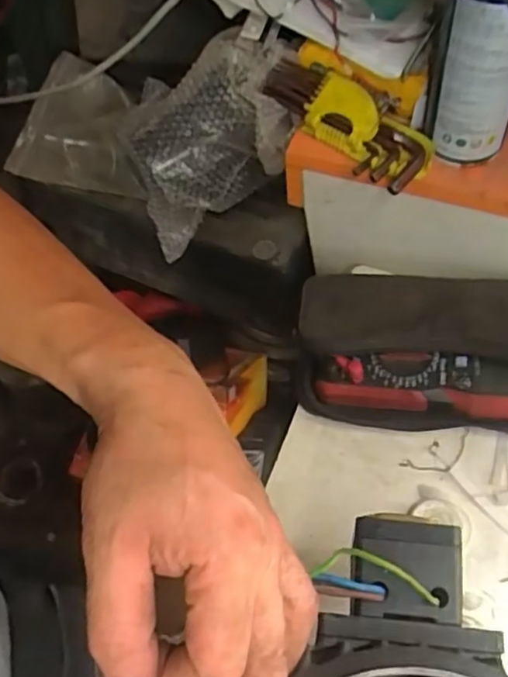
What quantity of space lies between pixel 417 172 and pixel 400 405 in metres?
0.188

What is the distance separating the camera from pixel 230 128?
1.847 feet

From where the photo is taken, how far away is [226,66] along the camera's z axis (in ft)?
1.798

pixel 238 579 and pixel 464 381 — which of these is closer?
pixel 238 579

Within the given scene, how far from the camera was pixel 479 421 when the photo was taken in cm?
47.3

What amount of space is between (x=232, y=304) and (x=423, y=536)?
0.447 meters

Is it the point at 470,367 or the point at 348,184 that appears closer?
the point at 470,367

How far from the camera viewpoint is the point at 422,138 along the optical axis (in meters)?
0.495

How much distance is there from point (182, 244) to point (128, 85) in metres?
0.244

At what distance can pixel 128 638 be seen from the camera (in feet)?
0.742

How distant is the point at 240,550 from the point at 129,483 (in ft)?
0.159

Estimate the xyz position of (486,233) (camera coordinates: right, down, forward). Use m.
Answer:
(0.197, -0.089, 0.509)

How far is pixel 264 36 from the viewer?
0.554m

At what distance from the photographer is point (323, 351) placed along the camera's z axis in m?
0.483

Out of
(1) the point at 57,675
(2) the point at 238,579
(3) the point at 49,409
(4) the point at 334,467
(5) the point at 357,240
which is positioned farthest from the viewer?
(3) the point at 49,409

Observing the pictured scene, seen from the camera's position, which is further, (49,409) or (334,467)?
(49,409)

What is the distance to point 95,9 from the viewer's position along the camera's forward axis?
686mm

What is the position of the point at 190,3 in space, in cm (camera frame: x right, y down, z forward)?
(-6.0, -32.0, 58.8)

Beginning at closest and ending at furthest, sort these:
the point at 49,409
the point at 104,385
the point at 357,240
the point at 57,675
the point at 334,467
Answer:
the point at 104,385 < the point at 57,675 < the point at 334,467 < the point at 357,240 < the point at 49,409

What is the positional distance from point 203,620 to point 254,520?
38 mm

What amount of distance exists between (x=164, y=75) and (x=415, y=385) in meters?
0.424

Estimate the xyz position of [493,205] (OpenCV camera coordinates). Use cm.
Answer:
(19.1, -10.6, 47.9)

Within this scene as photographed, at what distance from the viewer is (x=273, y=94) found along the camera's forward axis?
1.791ft
